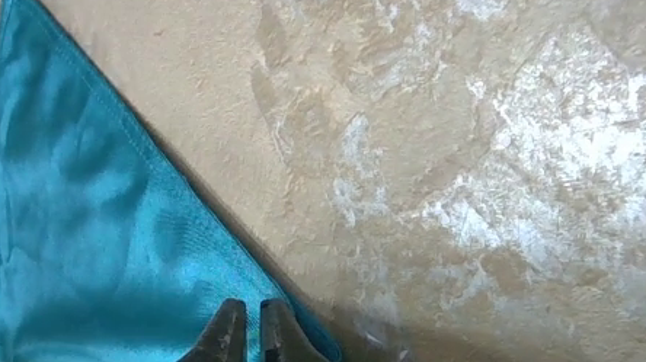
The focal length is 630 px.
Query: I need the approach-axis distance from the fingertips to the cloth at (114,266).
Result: 5.3 cm.
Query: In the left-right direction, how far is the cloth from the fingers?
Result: 5.1 cm left.
